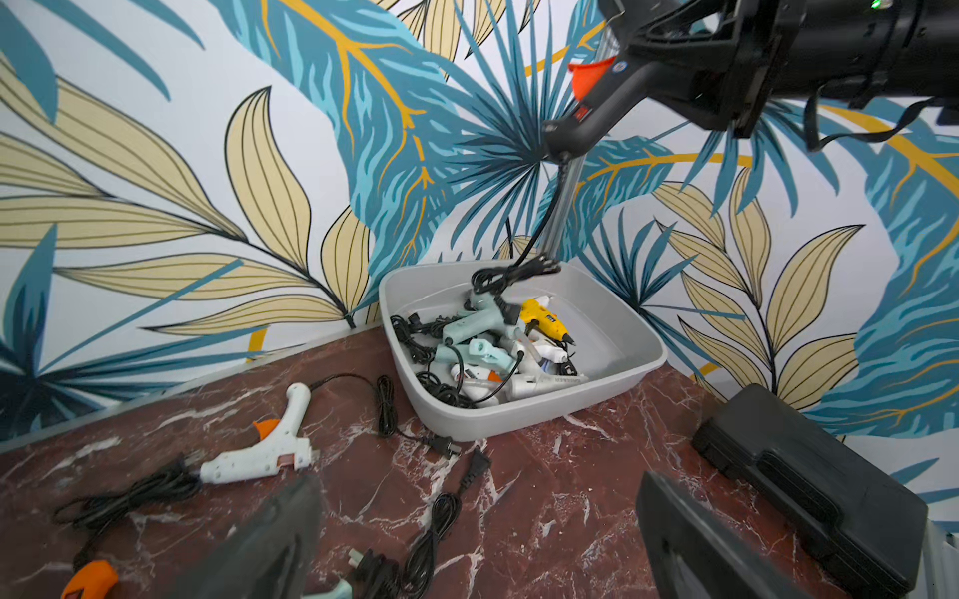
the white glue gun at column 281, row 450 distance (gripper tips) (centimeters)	38
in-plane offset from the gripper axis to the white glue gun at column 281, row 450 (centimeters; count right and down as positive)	(-23, 23)
